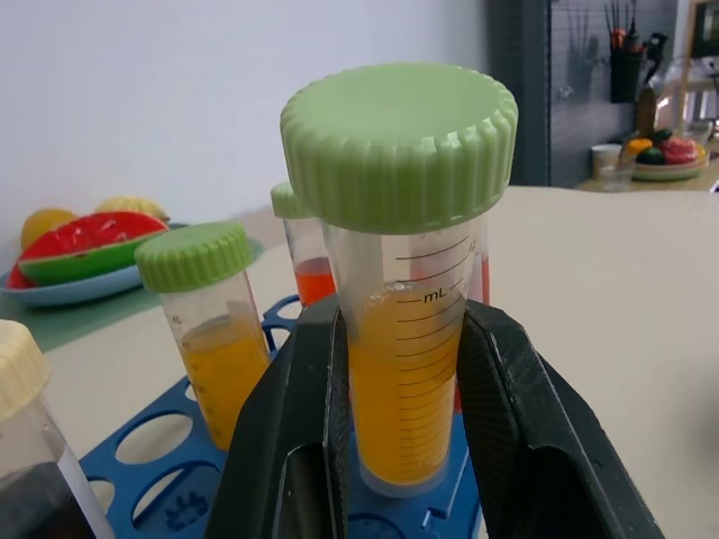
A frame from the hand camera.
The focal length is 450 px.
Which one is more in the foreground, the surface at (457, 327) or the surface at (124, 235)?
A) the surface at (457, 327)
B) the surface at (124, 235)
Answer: A
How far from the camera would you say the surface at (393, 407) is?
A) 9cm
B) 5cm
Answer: A
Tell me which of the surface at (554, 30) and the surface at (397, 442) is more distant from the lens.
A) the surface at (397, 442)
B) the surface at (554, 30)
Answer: B
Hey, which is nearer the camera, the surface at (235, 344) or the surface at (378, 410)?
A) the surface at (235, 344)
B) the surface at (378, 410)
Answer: B
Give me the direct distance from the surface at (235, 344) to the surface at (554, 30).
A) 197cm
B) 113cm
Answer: B
